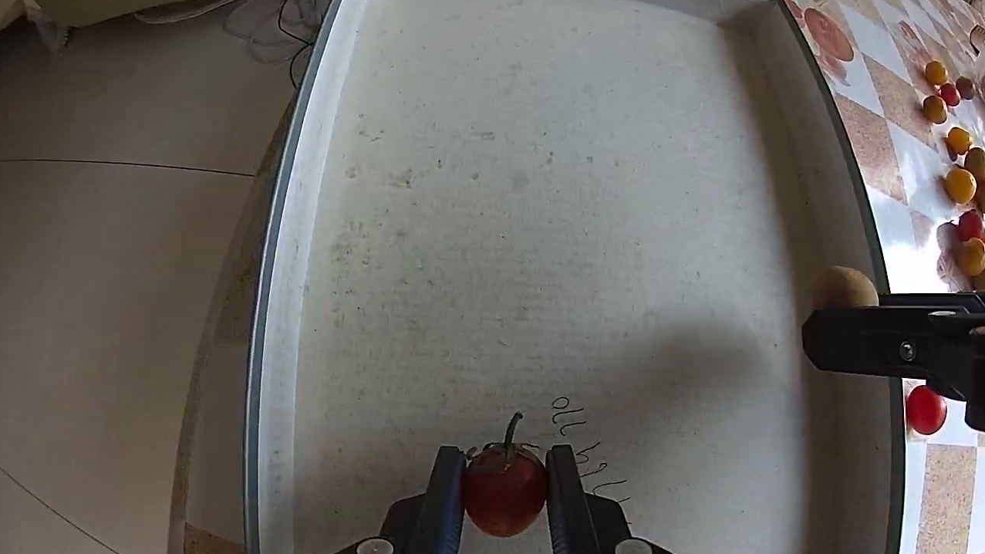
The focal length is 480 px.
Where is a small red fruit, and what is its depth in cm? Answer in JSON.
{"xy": [505, 493], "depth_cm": 11.0}
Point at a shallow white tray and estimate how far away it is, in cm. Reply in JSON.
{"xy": [318, 242], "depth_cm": 14.9}
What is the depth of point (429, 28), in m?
0.173
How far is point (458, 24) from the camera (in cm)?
17.6
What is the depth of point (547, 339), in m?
0.149
